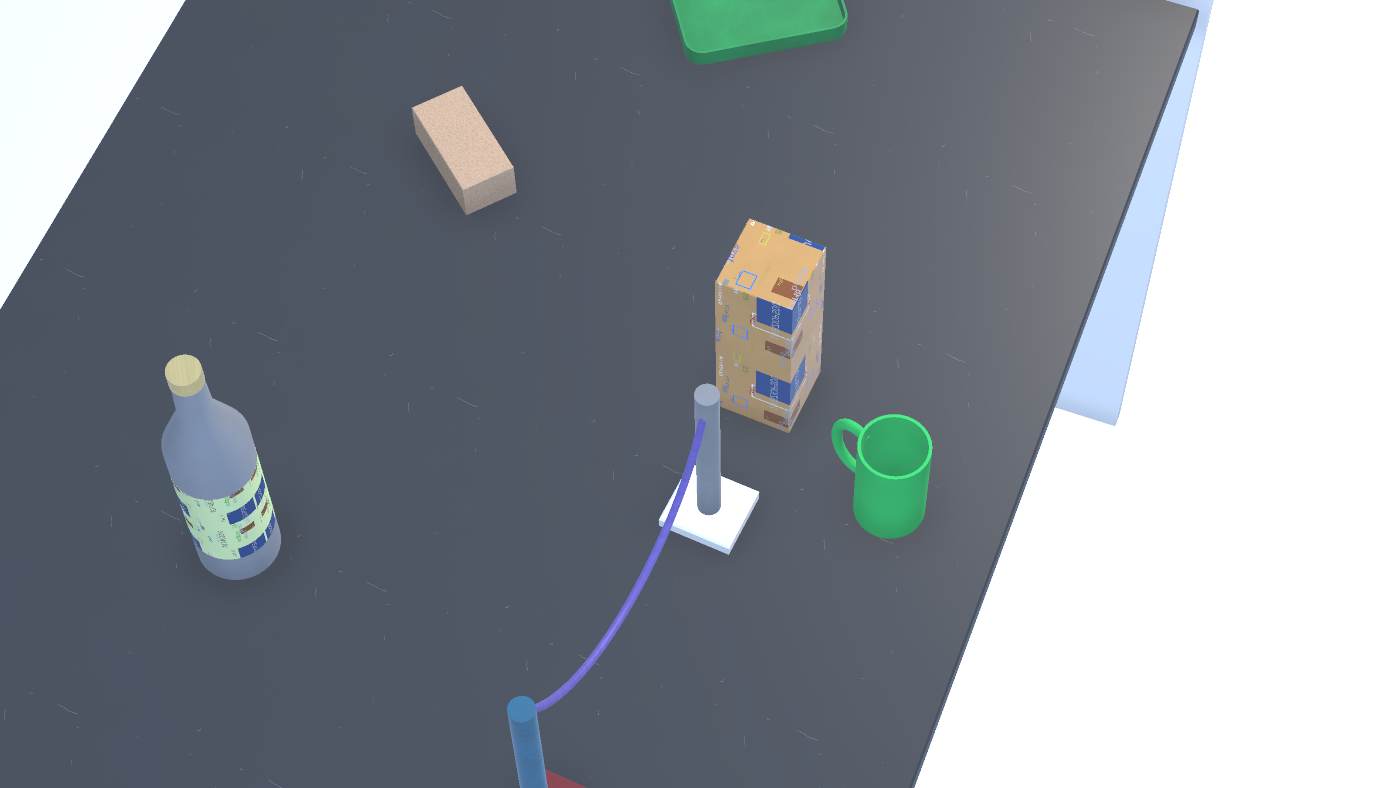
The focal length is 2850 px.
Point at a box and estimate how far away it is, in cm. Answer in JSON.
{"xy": [464, 150], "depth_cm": 274.2}
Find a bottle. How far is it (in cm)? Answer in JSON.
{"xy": [218, 477], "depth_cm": 239.9}
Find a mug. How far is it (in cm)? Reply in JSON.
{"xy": [887, 472], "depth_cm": 259.4}
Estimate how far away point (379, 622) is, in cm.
253.4
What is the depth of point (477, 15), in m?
2.88
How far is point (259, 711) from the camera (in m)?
2.49
